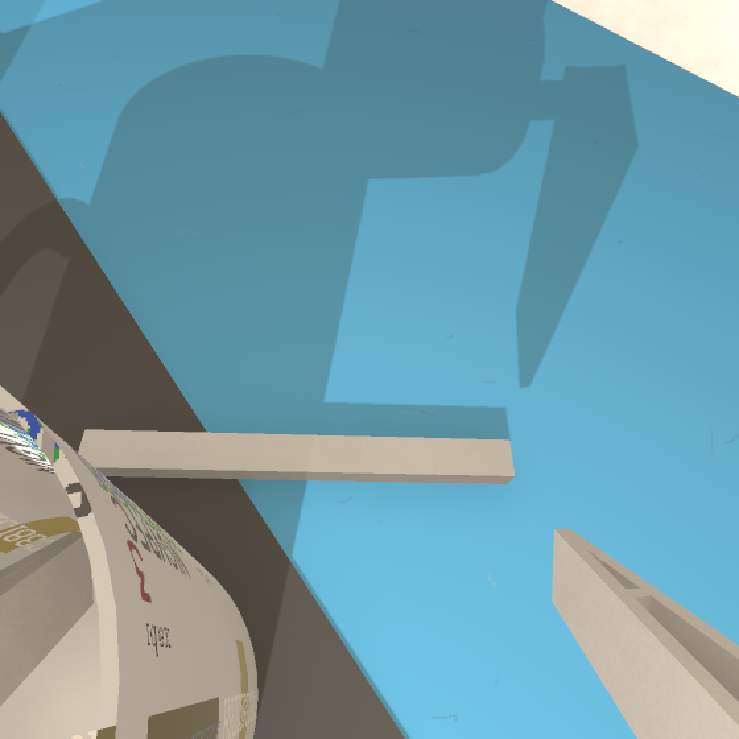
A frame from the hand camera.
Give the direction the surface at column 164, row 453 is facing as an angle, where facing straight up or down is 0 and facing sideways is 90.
approximately 0°
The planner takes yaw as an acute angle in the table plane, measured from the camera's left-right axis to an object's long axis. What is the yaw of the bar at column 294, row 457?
approximately 0°
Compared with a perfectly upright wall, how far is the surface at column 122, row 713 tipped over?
approximately 1°
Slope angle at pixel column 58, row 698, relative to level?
approximately 0°
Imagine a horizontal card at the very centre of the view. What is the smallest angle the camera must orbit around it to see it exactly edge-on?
approximately 60°
